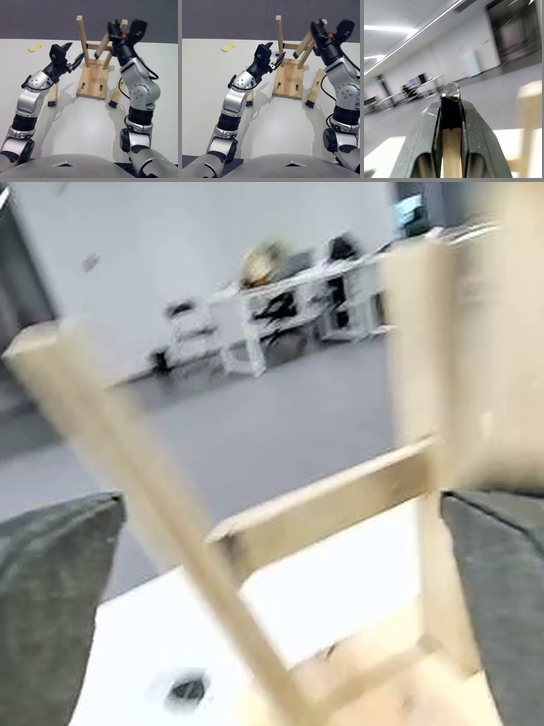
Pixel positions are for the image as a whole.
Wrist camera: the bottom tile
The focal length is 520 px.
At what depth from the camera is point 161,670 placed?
1.168ft

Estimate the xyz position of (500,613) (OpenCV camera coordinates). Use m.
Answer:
(0.032, 0.023, 0.071)

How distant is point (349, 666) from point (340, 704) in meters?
0.028

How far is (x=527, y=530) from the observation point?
0.066 meters

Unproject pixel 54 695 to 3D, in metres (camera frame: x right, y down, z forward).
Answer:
(-0.031, 0.035, 0.075)

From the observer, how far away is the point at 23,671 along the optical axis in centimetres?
6.9

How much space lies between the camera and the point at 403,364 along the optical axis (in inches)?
9.70

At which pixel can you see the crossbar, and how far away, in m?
(321,502), 0.219 m

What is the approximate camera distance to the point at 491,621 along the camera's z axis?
74 mm

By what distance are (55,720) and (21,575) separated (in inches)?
0.92

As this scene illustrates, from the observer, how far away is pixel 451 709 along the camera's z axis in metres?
0.247

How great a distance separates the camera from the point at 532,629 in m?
0.062

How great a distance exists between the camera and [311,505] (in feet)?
0.712
